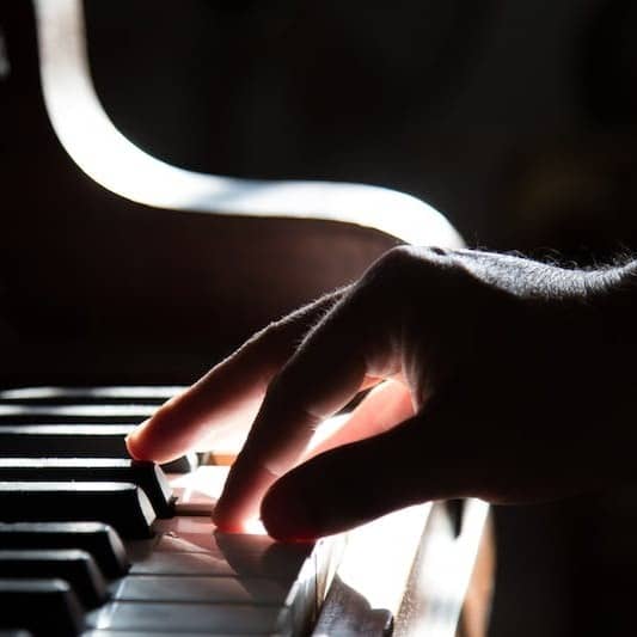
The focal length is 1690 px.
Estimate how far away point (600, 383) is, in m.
0.552
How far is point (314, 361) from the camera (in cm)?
55.1
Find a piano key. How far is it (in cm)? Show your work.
Position in the image: (189, 618)
Edge pixels: (86, 616), (287, 620)
Size in the image = √((287 − 86)² + (620 − 616)²) = 201 px
Real size ≈ 5.5 cm
Depth = focal length × real size ÷ size in the image = 1690 × 5.5 ÷ 201 = 46.2 cm
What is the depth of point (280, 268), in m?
0.692
